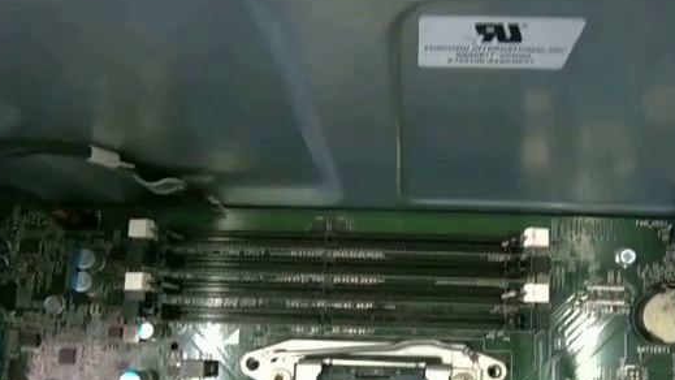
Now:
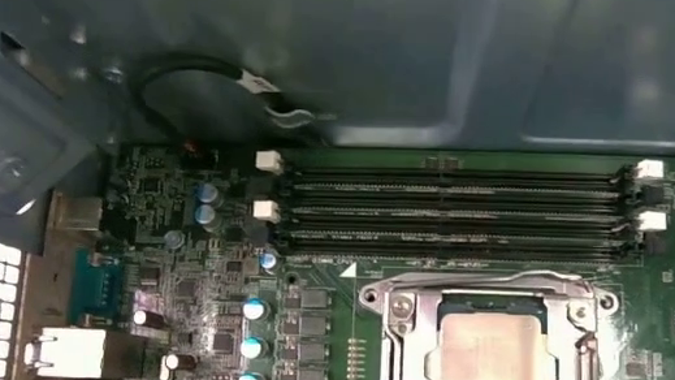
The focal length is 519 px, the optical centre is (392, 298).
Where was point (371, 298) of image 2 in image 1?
[253, 366]
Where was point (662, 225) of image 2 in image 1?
[545, 297]
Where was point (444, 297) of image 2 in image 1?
[324, 367]
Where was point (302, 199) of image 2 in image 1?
[183, 264]
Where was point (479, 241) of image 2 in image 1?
[365, 307]
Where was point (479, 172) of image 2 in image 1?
[365, 235]
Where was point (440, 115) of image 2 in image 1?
[317, 181]
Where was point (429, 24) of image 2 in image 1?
[261, 115]
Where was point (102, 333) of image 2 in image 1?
out of view
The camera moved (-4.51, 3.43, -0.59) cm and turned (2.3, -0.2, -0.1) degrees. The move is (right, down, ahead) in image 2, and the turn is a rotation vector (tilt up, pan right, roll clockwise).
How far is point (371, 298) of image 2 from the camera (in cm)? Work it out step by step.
In image 1: (253, 366)
Lens distortion: small
Without the rotation = (253, 366) rotated by (-2.3, 0.2, 0.1) degrees = (254, 387)
Disparity in x = 254 - 371 = -117 px
Pixels from centre = 254 - 392 = -138 px
Depth = (focal length * move right - pixels from centre * move ahead) / disparity = (519 * (-4.51) - (-138) * (-0.59)) / (-117) = (-2340.69 - 81.42) / (-117) = -2422.11 / (-117) = 20.7 cm
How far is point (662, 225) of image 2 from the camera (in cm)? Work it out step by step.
In image 1: (545, 297)
Lens distortion: small
Without the rotation = (545, 297) rotated by (-2.3, 0.2, 0.1) degrees = (547, 318)
Disparity in x = 547 - 662 = -115 px
Pixels from centre = 547 - 392 = 155 px
Depth = (focal length * move right - pixels from centre * move ahead) / disparity = (519 * (-4.51) - 155 * (-0.59)) / (-115) = (-2340.69 - (-91.45)) / (-115) = -2249.24 / (-115) = 19.6 cm
